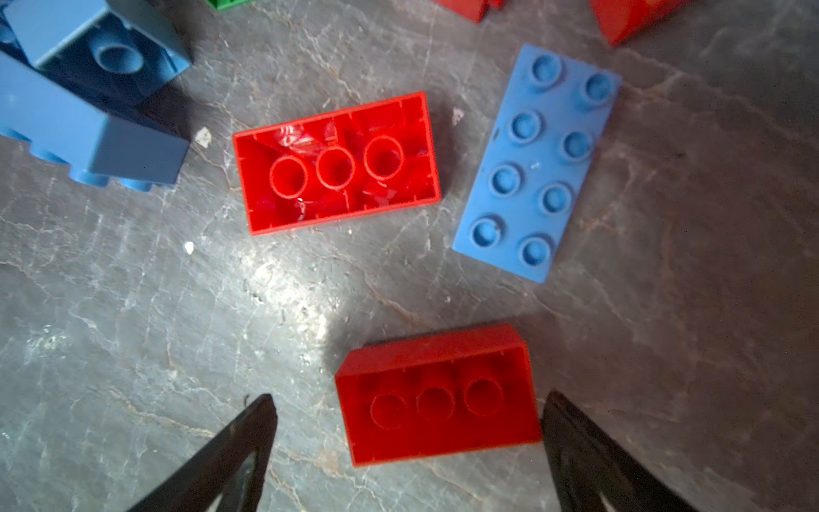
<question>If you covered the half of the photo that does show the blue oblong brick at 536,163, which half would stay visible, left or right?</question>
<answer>Left</answer>
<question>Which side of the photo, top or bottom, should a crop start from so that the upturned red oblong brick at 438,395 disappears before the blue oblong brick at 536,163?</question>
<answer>Bottom</answer>
